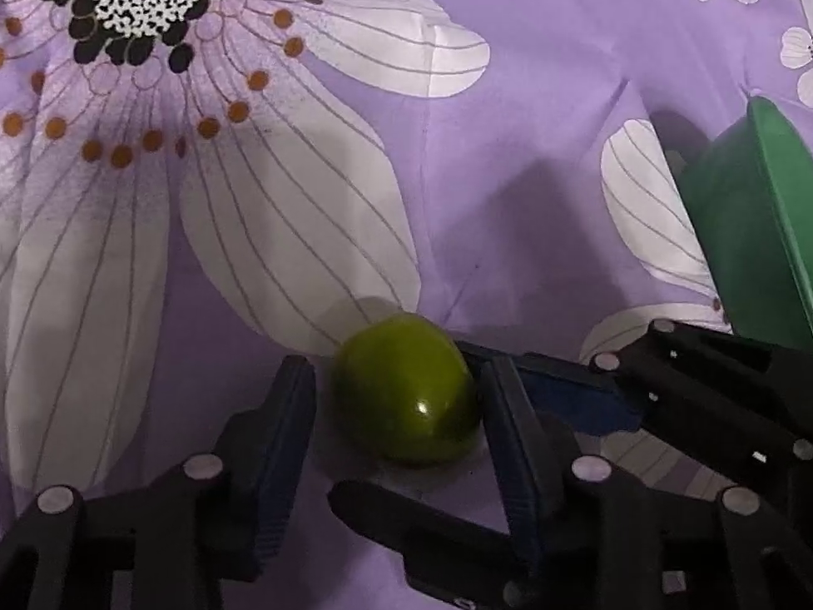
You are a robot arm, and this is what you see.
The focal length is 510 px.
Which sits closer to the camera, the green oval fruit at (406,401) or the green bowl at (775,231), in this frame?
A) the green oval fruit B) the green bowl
A)
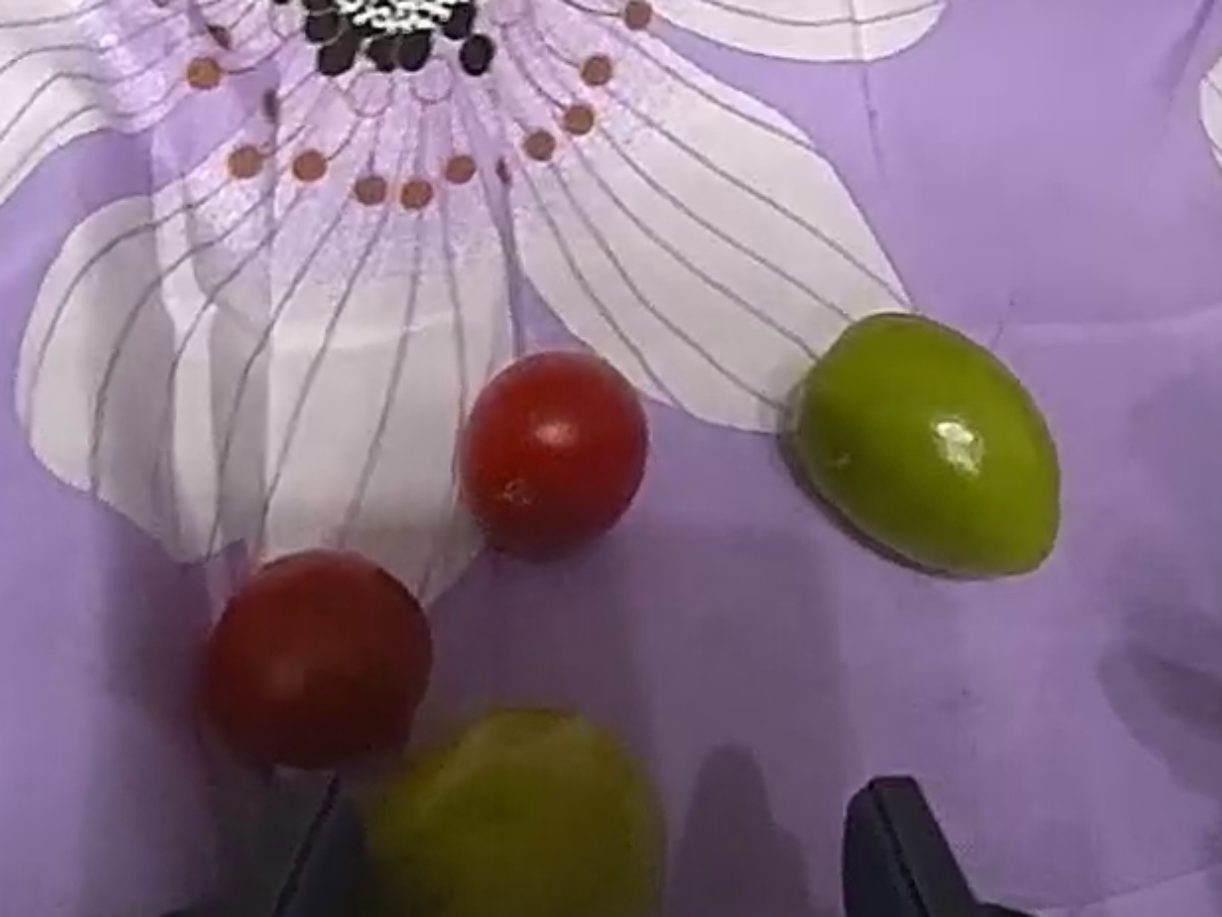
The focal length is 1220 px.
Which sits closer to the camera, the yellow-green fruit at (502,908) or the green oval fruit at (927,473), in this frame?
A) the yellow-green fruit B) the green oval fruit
A)
